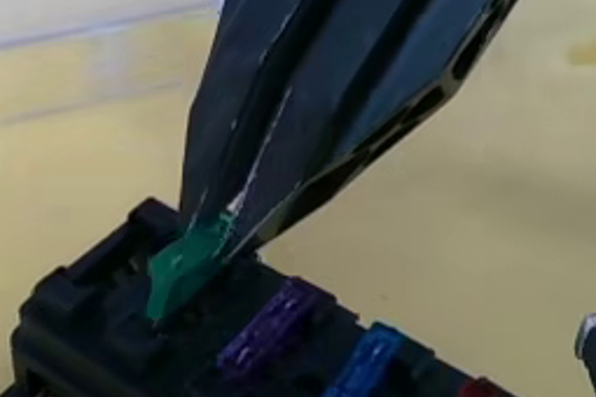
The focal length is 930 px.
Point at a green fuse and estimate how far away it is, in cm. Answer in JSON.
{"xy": [190, 262], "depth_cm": 13.6}
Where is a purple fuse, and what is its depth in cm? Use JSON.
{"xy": [283, 316], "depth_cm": 13.7}
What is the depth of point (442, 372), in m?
0.136
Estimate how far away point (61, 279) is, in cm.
14.7
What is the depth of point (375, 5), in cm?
12.2
